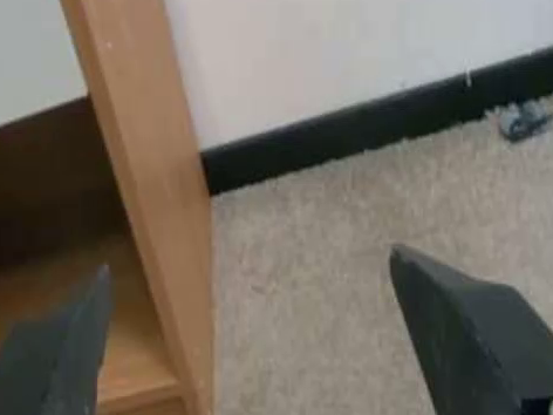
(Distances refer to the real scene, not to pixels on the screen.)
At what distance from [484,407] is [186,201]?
534 mm

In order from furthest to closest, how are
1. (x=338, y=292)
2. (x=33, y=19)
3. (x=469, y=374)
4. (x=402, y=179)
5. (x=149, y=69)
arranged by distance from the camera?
(x=402, y=179), (x=338, y=292), (x=149, y=69), (x=33, y=19), (x=469, y=374)

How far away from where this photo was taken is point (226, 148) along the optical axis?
765 mm

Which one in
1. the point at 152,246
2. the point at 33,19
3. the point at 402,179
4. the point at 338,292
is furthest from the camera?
the point at 402,179

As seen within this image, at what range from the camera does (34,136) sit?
2.340ft

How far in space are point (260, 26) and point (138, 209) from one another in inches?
13.23

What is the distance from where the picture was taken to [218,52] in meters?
0.72

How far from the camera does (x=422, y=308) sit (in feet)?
0.41

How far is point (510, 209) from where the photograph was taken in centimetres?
68.7

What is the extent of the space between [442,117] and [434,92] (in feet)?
0.10

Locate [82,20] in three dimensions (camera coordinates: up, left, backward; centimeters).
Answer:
(9.1, 12.6, -36.1)

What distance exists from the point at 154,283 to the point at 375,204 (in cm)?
34.5

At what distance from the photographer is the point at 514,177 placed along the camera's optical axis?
2.366 feet

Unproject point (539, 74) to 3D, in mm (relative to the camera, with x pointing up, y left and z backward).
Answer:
(128, -337, -780)

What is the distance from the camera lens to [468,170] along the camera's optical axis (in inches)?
29.10

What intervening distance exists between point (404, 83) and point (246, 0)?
0.23 metres

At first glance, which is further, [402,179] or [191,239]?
[402,179]

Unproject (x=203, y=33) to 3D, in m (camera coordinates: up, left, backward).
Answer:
(0.161, 0.092, -0.703)

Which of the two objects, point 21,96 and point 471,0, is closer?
point 21,96

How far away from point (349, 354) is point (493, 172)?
281mm

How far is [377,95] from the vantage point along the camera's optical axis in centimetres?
76.8

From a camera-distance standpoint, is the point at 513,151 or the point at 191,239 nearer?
the point at 191,239

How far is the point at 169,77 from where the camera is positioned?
617 mm
